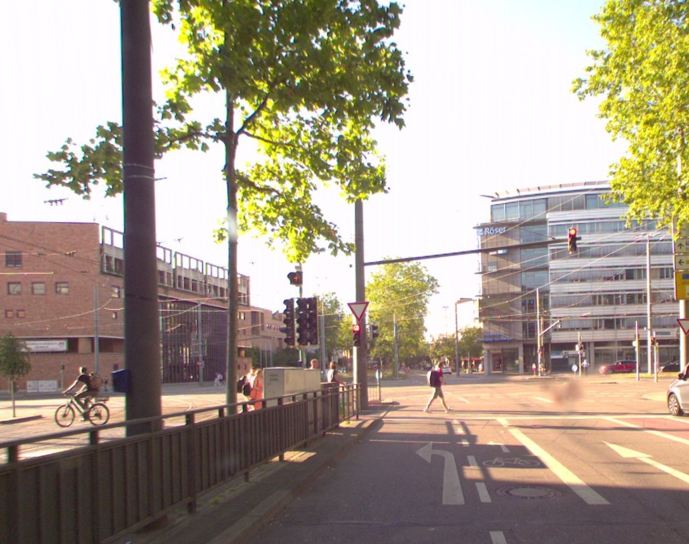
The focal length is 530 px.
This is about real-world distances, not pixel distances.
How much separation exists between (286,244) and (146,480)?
768 centimetres

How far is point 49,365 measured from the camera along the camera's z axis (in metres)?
69.3

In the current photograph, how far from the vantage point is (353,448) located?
31.4ft

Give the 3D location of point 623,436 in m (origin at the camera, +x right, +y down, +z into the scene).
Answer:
(5.83, 3.33, 9.88)

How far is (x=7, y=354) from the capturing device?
63.5 metres

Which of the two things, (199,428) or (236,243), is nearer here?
(199,428)

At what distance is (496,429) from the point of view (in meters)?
11.7

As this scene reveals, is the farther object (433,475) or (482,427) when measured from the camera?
(482,427)

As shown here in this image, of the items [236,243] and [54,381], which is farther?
[54,381]

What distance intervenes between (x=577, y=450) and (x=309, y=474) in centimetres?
482

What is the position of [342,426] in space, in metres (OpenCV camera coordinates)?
(-0.01, 3.67, 12.56)

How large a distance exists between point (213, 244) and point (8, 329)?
69.3 metres

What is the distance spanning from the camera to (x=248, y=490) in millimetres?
6051

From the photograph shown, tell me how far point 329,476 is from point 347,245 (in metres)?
5.53

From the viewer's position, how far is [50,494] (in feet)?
11.6

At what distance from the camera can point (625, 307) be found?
215 ft

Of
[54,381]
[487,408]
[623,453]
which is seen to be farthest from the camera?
[54,381]

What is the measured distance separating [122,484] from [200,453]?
131cm

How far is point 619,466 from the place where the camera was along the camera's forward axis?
6896mm

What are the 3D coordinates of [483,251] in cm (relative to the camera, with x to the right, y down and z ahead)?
(515, -75, 1919)

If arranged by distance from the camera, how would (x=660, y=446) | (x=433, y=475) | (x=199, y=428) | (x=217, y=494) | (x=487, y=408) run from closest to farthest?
(x=199, y=428) < (x=217, y=494) < (x=433, y=475) < (x=660, y=446) < (x=487, y=408)

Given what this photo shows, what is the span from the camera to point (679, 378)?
13503 millimetres

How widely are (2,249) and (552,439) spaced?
75901mm
